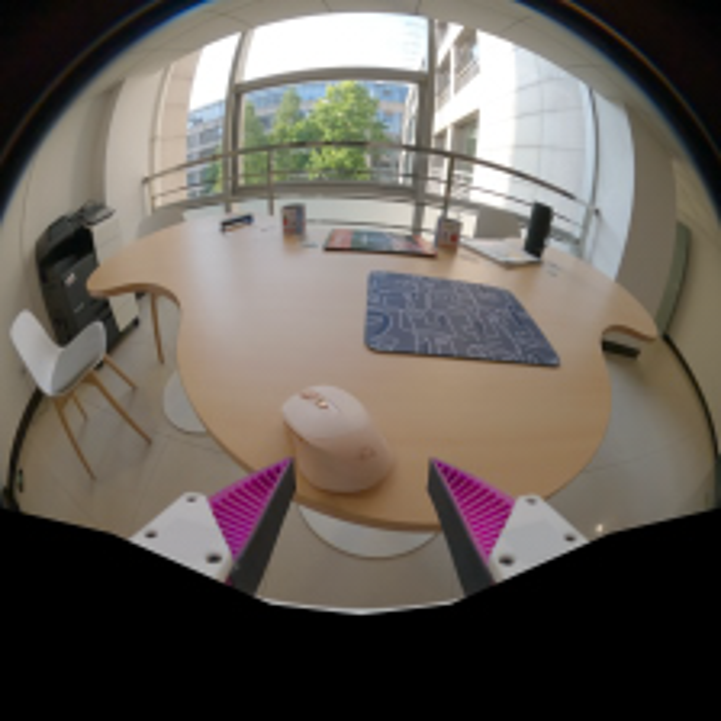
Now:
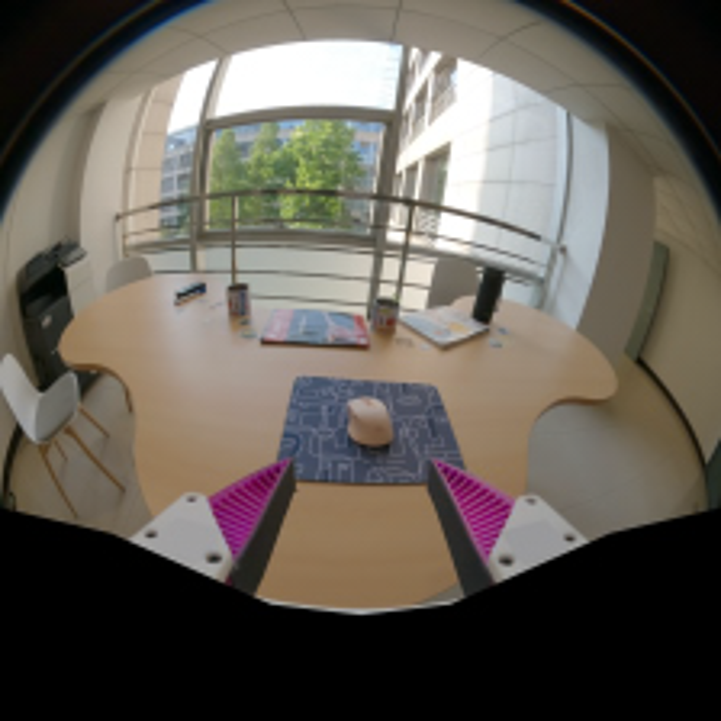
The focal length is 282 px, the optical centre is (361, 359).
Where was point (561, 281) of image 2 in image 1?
[596, 242]
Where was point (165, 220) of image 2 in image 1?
[197, 178]
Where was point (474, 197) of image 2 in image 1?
[509, 157]
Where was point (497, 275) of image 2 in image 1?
[545, 212]
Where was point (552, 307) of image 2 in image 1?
[587, 267]
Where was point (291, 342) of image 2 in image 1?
[357, 249]
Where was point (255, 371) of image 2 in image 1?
[324, 268]
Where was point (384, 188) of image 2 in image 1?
[423, 140]
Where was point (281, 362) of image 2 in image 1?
[350, 262]
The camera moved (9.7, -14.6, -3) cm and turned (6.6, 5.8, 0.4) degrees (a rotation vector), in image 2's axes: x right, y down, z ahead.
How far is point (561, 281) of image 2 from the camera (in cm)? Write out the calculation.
In image 1: (596, 242)
Lens distortion: too large to triangulate
Depth by eye ≈ 191.4 cm
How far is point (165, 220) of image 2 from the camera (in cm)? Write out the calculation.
In image 1: (197, 178)
Lens distortion: too large to triangulate
Depth by eye ≈ 182.6 cm
